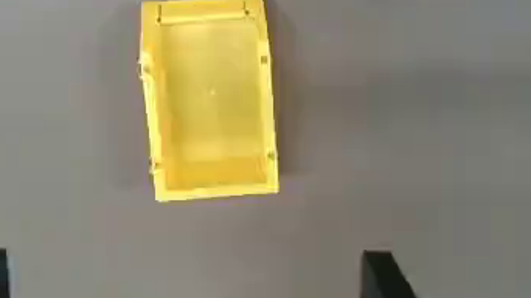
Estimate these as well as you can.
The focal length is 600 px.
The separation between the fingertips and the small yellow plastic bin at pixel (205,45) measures 0.45 metres.
